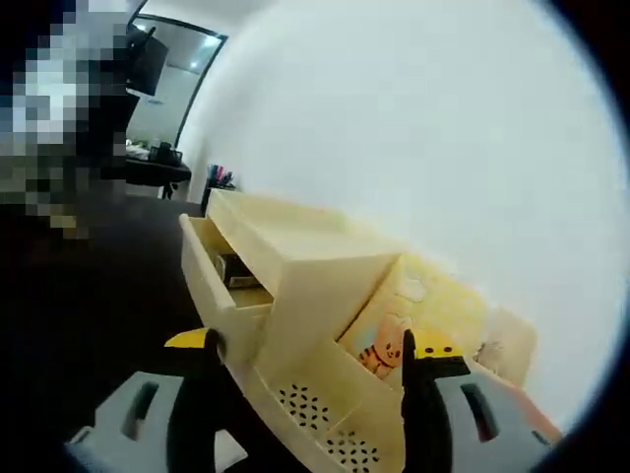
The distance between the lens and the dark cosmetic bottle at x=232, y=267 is 0.16 metres.
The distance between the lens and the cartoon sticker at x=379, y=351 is 0.17 metres.
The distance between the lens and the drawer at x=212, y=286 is 0.10 metres.
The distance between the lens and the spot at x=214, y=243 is 0.19 metres.
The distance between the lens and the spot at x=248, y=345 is 0.11 metres.
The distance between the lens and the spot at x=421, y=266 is 0.18 metres.
